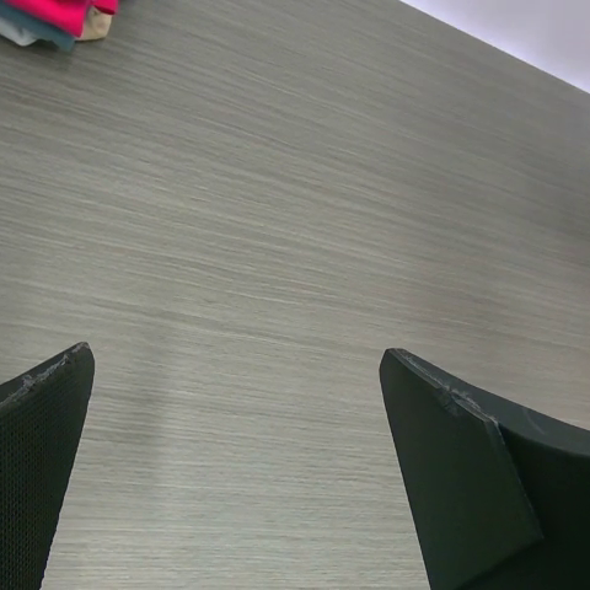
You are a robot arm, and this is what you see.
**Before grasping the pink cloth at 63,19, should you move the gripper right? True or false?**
False.

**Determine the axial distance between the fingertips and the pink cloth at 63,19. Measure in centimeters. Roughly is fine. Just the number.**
29

